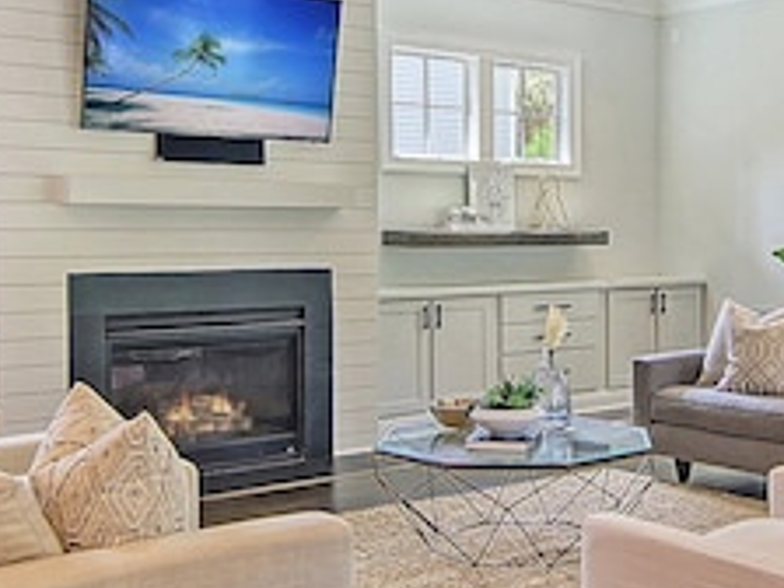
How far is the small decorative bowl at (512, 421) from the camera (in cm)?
458.2
